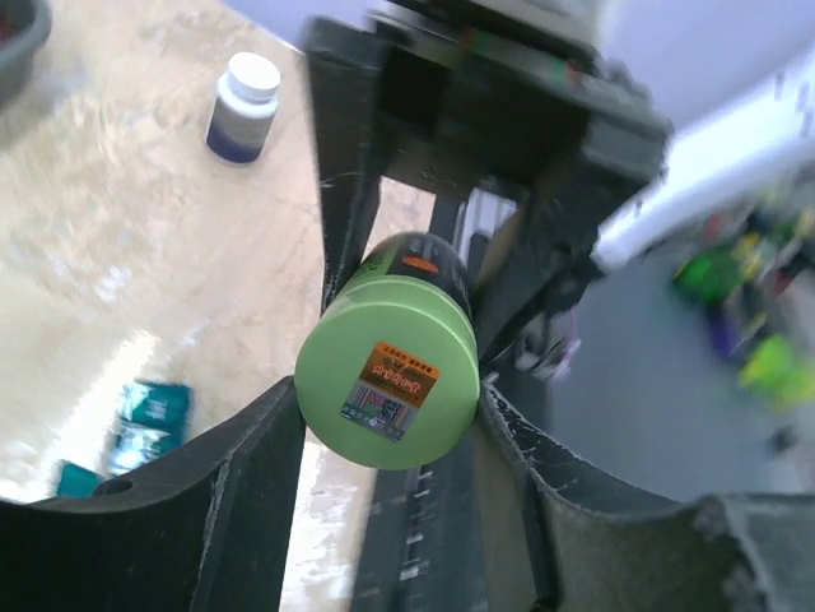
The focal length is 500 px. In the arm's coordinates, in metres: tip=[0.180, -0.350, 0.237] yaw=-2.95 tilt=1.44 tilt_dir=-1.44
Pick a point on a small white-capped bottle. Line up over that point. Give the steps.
Small white-capped bottle: pixel (245, 111)
Where the gripper would land: (388, 392)
Gap right in the image ~ -0.065 m
Gap up in the image ~ 0.293 m
Image right, in the arm's axes = (cos(yaw), sin(yaw)) = (cos(-2.95), sin(-2.95)) = (-0.982, -0.190)
Image up, in the arm's axes = (-sin(yaw), cos(yaw)) = (0.190, -0.982)
Move = gap right * image right + gap up * image up = -0.065 * (-0.982, -0.190) + 0.293 * (0.190, -0.982) = (0.119, -0.275) m
New position = tip + move = (0.180, -0.350) + (0.119, -0.275) = (0.299, -0.625) m
Length of the move = sqrt(0.119**2 + (-0.275)**2) = 0.300 m
Already lined up (within 0.02 m)? 0.300 >= 0.02, so no
